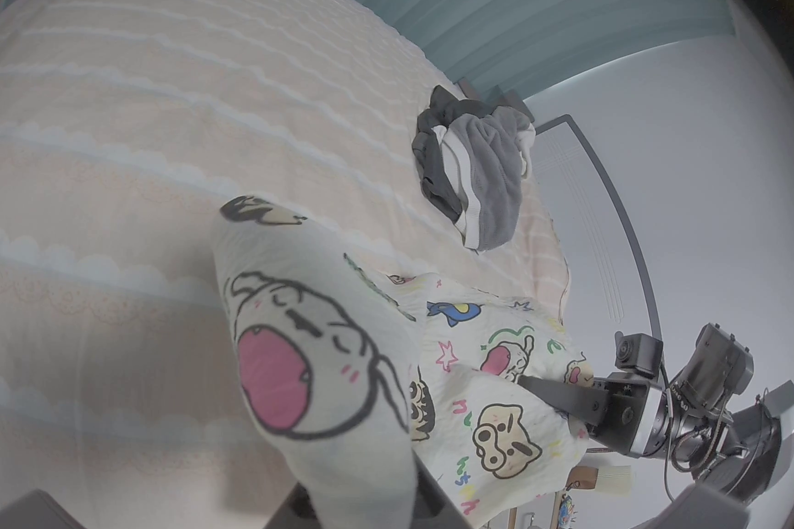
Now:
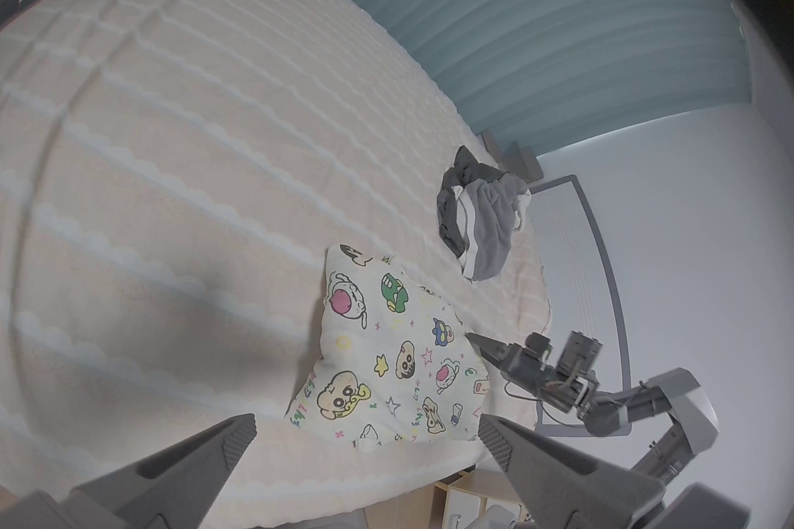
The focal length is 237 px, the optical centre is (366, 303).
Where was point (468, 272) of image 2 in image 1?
[471, 241]
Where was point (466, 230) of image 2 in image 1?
[461, 183]
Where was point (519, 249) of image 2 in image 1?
[524, 202]
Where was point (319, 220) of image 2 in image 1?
[178, 208]
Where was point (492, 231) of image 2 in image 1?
[496, 179]
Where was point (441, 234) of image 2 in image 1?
[424, 191]
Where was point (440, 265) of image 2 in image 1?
[429, 237]
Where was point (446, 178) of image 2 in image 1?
[421, 120]
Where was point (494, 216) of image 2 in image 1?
[495, 159]
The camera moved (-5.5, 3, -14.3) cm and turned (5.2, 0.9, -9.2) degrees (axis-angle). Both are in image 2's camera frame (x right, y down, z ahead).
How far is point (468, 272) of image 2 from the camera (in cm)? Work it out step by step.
In image 1: (471, 241)
Lens distortion: small
Without the rotation = (471, 241) rotated by (-5.2, -0.9, 9.2) degrees = (472, 281)
Disparity in y = 281 − 272 = 9 px, too small to triangulate
Depth by eye ≈ 50.8 cm
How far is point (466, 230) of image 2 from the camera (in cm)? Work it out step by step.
In image 1: (461, 183)
Lens distortion: too large to triangulate
Depth by eye ≈ 48.5 cm
